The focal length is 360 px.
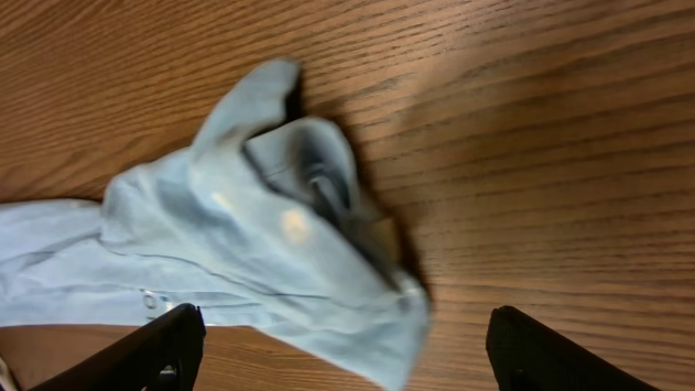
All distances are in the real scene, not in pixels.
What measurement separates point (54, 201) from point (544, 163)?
1.280ft

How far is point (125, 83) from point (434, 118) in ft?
0.687

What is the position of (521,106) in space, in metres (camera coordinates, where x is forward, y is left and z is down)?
(0.163, -0.079, -0.041)

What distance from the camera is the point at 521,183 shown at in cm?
17.6

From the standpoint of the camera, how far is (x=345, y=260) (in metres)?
0.200

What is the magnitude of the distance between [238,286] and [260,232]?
0.066 m

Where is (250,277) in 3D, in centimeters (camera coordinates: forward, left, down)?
(23.9, 6.5, 5.5)

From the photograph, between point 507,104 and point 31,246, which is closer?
point 507,104

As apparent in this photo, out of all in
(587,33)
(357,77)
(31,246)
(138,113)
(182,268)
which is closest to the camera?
(587,33)

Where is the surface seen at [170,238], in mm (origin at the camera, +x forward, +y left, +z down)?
(260, 130, 31)

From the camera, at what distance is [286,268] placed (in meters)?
0.221

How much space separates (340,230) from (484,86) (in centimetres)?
10.3

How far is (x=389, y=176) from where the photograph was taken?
0.654 feet

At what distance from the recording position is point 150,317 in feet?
1.064

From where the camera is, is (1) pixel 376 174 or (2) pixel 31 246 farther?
(2) pixel 31 246

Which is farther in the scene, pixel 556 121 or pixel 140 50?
pixel 140 50

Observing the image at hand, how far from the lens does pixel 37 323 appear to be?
41.6cm

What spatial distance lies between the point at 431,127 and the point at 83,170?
0.939 feet

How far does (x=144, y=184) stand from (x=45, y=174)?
0.142 metres

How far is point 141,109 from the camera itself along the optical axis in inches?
9.64

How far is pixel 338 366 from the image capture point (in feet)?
0.836

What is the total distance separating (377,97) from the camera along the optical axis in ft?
0.605

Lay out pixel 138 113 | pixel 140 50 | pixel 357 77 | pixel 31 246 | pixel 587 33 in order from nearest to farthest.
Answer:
pixel 587 33
pixel 357 77
pixel 140 50
pixel 138 113
pixel 31 246
